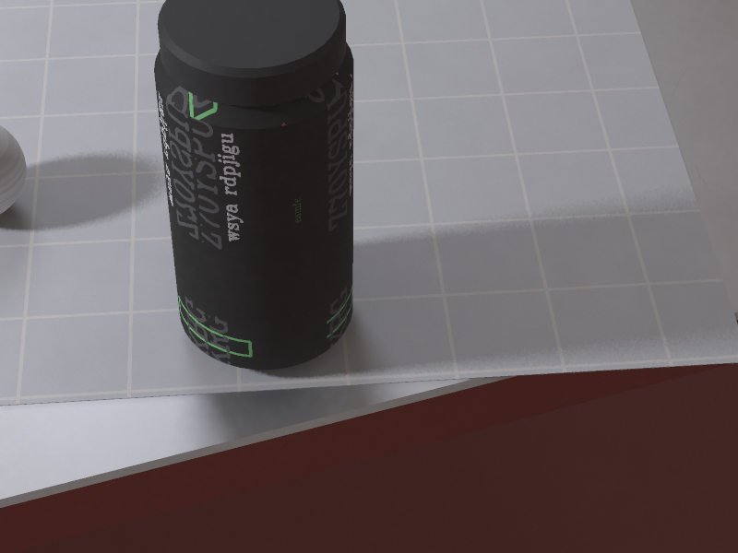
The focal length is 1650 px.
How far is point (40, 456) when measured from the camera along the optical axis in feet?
1.86

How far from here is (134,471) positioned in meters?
0.56

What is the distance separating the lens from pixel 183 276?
574mm

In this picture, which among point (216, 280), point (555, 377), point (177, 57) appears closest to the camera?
point (177, 57)

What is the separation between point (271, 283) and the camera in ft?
1.82

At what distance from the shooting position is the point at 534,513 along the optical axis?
1.40 meters

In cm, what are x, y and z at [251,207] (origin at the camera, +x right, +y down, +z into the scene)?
(-3.8, -2.2, 53.1)

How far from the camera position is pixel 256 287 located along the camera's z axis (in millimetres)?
557

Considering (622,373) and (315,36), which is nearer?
(315,36)

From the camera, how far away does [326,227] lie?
1.805 feet

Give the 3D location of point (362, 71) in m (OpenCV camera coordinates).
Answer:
(-0.003, -0.089, 0.717)

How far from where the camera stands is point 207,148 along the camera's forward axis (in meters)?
0.52

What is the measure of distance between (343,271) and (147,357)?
8.1 centimetres

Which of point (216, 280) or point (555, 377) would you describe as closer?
point (216, 280)

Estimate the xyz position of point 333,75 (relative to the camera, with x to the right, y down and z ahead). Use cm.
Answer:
(-1.1, -6.3, 51.5)

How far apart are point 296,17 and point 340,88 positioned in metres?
0.03

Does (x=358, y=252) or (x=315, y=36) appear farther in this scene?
(x=358, y=252)

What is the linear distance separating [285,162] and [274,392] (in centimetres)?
10.3

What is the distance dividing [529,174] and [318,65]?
186 millimetres

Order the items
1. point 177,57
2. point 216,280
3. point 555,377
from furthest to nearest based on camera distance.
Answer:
point 555,377
point 216,280
point 177,57

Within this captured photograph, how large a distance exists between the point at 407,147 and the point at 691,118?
0.12 m

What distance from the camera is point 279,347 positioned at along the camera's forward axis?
1.900ft

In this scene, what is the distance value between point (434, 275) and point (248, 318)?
0.09 meters
